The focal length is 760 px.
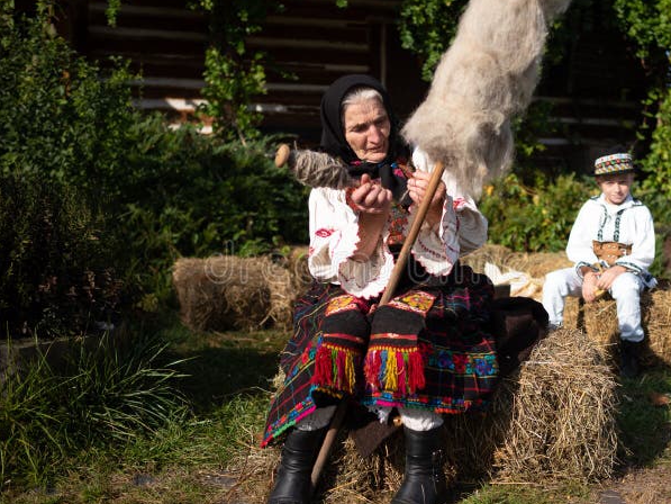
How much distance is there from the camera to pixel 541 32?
110 inches

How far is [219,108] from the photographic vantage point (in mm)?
8045

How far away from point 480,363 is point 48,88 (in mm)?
4081

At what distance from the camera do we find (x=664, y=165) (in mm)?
8278

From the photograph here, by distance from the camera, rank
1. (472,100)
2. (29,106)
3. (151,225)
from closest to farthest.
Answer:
(472,100)
(29,106)
(151,225)

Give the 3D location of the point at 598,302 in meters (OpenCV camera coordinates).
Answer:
(1.75, 0.33, 4.99)

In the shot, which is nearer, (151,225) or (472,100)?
(472,100)

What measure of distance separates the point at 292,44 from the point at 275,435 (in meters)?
7.35

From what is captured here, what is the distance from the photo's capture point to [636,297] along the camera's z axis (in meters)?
4.79

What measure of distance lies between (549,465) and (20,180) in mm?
2943

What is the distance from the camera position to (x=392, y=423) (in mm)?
3018

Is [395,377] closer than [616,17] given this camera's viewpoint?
Yes

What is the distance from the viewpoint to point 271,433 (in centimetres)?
306

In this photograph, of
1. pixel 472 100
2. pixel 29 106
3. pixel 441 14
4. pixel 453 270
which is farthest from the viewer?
pixel 441 14

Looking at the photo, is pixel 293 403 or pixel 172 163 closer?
pixel 293 403

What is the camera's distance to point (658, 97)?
345 inches

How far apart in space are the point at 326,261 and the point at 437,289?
48cm

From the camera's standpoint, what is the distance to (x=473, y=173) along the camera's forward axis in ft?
9.41

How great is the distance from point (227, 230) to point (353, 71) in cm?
397

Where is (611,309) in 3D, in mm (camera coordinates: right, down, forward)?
(1824, 382, 4949)

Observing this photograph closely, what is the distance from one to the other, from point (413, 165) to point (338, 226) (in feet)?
1.36

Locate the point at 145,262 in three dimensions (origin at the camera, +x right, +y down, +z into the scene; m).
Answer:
(-1.60, 0.09, 6.51)

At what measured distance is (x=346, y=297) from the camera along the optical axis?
311cm
